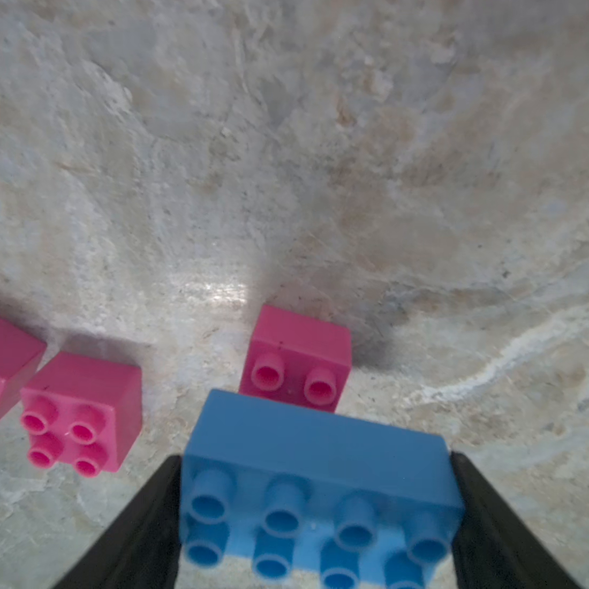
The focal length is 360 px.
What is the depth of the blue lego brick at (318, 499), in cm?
8.0
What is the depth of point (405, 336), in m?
0.126
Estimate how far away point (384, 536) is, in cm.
8.2
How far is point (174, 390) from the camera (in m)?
0.142
